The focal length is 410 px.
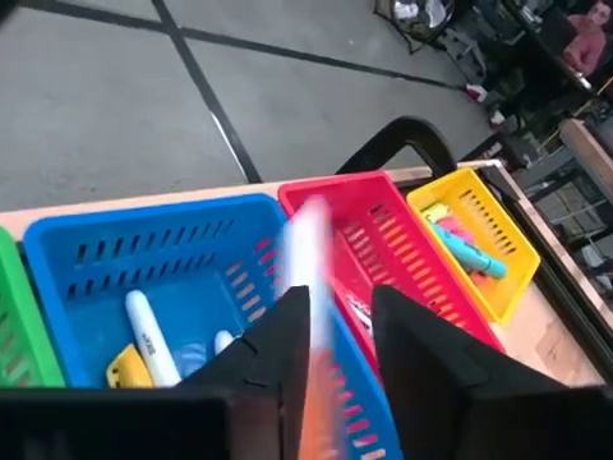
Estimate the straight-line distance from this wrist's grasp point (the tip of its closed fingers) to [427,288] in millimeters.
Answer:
194

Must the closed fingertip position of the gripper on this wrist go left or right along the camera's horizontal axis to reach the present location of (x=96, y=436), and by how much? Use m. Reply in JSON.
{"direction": "left", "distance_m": 0.029}

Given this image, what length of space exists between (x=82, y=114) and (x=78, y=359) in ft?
4.52

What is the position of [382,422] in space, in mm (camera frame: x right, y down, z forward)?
(34, 85, 182)

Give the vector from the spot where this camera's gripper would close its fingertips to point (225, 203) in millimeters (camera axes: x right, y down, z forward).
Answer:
(-47, -32, 80)

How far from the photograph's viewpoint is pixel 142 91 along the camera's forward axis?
1.49 m

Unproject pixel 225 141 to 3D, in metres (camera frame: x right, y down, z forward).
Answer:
(-0.314, -0.343, 1.605)

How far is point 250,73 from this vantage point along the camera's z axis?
6.517ft

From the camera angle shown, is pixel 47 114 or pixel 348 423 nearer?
pixel 348 423

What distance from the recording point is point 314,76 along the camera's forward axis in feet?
7.76

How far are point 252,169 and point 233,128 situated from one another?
20.6cm

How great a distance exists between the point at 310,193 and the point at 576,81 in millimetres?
3825

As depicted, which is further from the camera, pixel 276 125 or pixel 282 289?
pixel 276 125

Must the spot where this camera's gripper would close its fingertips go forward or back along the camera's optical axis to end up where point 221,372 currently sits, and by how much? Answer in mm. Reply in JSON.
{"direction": "back", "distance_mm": 48}

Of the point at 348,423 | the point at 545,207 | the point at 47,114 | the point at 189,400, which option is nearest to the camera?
the point at 189,400

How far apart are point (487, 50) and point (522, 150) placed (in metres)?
2.29

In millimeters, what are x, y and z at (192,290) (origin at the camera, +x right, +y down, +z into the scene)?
(-60, 32, 216)

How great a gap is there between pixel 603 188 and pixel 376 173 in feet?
5.13

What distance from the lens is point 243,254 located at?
224 mm

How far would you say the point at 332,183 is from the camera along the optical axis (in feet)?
0.83

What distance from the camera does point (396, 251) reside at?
0.30 meters

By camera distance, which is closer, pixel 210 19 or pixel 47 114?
pixel 47 114

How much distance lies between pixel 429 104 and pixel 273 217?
3.39 metres

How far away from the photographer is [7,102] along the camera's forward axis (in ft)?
3.78

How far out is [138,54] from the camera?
1.59 meters

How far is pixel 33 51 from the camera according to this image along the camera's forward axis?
51.18 inches

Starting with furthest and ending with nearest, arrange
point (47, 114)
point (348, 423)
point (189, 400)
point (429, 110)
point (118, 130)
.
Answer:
point (429, 110) > point (118, 130) > point (47, 114) > point (348, 423) > point (189, 400)
